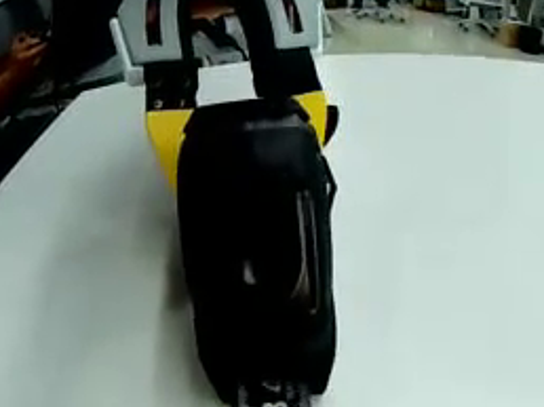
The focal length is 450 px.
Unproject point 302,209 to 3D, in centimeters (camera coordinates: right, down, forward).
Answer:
(0.9, 0.2, 12.9)

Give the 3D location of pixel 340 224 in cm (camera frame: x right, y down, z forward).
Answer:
(3.7, 1.1, 23.6)

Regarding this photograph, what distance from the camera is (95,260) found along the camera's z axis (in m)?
0.226

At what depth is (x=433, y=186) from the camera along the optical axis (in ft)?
0.869

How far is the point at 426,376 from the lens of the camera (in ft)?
0.494

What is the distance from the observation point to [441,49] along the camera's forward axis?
11.334 feet

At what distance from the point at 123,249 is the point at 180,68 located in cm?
10.2

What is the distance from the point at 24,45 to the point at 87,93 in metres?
0.827

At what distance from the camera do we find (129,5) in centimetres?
18.5

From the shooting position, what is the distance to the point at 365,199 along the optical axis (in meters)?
0.256

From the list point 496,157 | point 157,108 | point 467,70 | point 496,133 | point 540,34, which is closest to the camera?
point 157,108

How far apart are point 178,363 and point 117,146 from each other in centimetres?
23.9

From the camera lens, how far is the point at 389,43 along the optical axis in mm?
3632

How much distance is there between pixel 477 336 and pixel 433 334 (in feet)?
0.064

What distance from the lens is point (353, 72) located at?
0.482m

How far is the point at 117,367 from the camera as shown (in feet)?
0.539

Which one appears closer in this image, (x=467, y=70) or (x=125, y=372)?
(x=125, y=372)

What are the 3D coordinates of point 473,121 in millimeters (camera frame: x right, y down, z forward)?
(171, -75, 353)

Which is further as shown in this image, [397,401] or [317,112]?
[317,112]

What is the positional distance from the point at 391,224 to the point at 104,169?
213 millimetres

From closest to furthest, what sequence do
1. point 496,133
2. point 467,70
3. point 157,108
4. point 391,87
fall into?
point 157,108 → point 496,133 → point 391,87 → point 467,70

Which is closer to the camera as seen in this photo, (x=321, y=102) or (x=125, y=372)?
(x=125, y=372)
